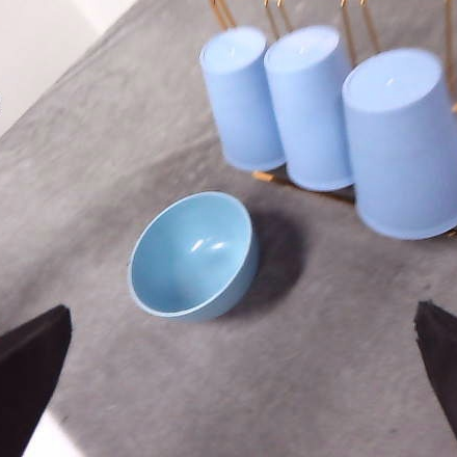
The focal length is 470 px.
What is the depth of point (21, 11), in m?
1.388
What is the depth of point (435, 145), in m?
0.278
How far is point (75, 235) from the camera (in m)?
0.576
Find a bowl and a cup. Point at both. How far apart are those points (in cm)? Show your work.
Bowl: at (194, 257), depth ≈ 44.3 cm
Cup: at (415, 186), depth ≈ 29.5 cm
Offset across the image ≈ 16.6 cm
Depth offset = 44.3 - 29.5 = 14.8 cm
Total distance = sqrt(offset across the image^2 + depth offset^2) = sqrt(16.6^2 + 14.8^2) = 22.2 cm
